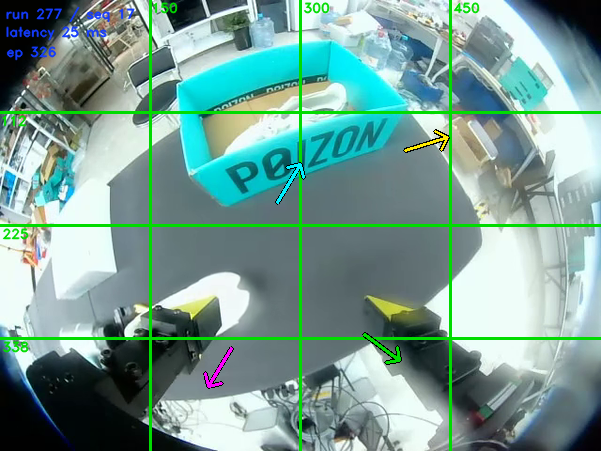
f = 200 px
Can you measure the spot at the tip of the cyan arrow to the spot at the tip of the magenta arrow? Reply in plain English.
Going straight from the spot at the tip of the cyan arrow to the spot at the tip of the magenta arrow covers 0.538 m.
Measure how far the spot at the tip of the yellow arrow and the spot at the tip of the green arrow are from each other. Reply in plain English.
The distance of the spot at the tip of the yellow arrow from the spot at the tip of the green arrow is about 1.954 m.
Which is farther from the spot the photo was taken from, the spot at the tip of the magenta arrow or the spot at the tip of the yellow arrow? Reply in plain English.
Of the spot at the tip of the magenta arrow and the spot at the tip of the yellow arrow, the more distant from the viewpoint is the spot at the tip of the yellow arrow.
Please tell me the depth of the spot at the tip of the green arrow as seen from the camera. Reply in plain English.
The distance between the lens and the spot at the tip of the green arrow is 0.066 m.
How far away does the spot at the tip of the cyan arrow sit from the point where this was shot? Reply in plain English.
From the look of it, the spot at the tip of the cyan arrow is 0.363 m from the camera.
